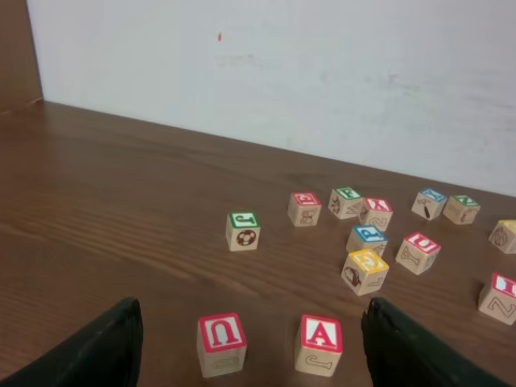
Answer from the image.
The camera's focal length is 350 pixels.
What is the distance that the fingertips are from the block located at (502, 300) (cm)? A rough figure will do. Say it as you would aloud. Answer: Thirty-four centimetres
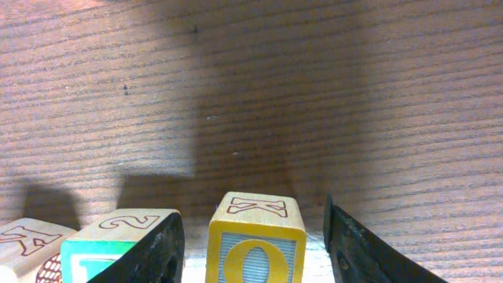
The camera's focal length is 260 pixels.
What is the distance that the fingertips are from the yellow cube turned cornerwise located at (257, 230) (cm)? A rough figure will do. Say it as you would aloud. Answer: Two centimetres
